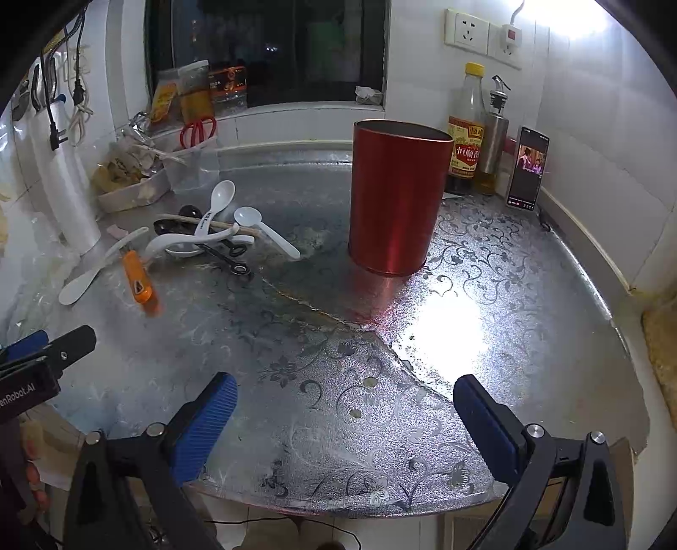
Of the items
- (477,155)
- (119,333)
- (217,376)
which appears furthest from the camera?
(477,155)

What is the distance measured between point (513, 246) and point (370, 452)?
33.1 centimetres

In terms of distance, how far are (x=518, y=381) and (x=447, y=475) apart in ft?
0.343

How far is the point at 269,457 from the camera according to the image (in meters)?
0.147

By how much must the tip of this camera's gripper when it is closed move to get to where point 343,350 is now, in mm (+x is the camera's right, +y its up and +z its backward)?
(-1, -6, -76)

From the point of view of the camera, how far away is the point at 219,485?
12.8cm

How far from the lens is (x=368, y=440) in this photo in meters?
0.157

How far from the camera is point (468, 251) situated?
297mm

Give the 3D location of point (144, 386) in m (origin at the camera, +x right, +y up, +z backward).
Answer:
(-0.175, -0.079, -0.170)

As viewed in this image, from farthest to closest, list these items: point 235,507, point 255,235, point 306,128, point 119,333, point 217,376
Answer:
point 306,128 > point 255,235 > point 119,333 > point 235,507 > point 217,376

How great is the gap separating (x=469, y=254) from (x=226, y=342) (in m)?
0.286

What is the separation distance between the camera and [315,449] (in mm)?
153

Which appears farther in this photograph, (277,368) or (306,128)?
(306,128)

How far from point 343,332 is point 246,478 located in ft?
0.457

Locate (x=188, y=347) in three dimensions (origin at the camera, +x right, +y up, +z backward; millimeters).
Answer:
(-138, -45, -201)

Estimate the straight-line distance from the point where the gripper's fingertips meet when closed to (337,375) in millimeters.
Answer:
66

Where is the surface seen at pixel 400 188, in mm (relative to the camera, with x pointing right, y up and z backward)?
(46, 88, -195)

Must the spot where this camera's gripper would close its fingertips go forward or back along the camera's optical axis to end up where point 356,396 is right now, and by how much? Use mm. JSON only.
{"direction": "forward", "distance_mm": 51}

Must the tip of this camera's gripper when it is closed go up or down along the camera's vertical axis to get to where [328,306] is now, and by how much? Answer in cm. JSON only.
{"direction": "up", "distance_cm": 2.8}

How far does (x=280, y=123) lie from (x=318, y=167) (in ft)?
0.410

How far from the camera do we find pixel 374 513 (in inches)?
4.79

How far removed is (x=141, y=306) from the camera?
0.228m

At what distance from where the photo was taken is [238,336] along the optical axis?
0.693 feet

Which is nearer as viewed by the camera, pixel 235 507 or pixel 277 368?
pixel 235 507

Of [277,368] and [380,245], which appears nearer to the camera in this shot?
[277,368]

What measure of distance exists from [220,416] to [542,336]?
0.284 meters

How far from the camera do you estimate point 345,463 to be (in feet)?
0.479
